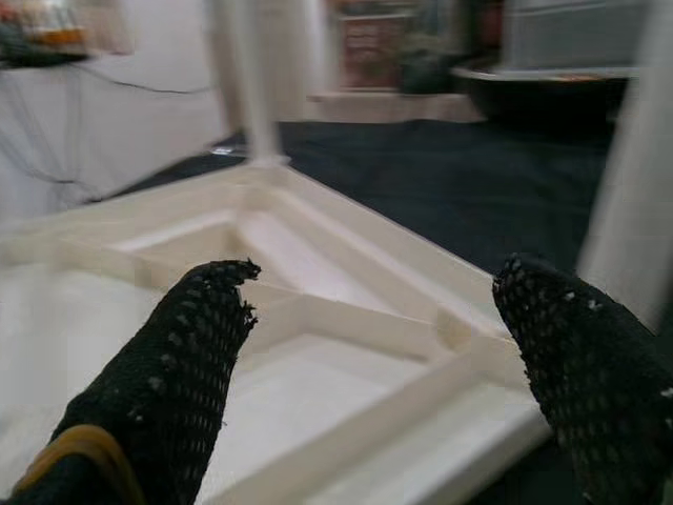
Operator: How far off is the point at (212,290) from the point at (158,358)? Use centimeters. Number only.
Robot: 2.2
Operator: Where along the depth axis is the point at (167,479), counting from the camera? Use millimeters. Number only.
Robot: 62
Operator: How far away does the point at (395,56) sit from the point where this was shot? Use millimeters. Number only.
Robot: 982
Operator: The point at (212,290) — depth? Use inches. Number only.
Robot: 3.3
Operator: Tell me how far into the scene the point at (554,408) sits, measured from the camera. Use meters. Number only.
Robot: 0.078
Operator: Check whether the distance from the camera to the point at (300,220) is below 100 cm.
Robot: yes
